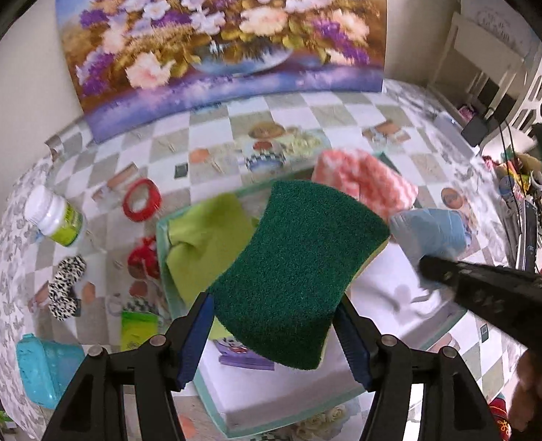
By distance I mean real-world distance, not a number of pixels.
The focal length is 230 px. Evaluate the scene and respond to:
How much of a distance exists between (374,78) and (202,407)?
0.587 m

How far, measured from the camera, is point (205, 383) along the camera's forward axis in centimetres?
16.6

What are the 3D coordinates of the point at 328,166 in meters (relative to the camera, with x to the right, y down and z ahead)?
(0.055, -0.052, 0.205)

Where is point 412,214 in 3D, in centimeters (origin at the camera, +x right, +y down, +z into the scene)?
(12.7, -0.8, 17.3)

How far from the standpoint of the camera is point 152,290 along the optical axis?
215mm

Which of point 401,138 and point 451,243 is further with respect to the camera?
point 401,138

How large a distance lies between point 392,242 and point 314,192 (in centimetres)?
16.5

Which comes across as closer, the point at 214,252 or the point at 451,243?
the point at 451,243

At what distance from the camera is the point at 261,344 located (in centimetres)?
9.9

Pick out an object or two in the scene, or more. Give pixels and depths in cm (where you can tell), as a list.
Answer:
- mask [431, 232]: 15.2 cm
- leopard-print scrunchie [66, 284]
- teal box [47, 367]
- white bottle [54, 218]
- red tape ring [140, 199]
- flower painting [219, 48]: 28.1 cm

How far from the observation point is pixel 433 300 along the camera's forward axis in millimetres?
201

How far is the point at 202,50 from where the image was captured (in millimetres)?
275

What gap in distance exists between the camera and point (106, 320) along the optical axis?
196mm

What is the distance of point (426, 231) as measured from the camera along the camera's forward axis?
156 mm

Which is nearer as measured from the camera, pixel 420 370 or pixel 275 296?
pixel 420 370

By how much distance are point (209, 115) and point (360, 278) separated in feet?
1.083

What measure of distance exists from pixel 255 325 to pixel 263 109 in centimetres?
33.3

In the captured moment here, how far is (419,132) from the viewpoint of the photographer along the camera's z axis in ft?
1.084
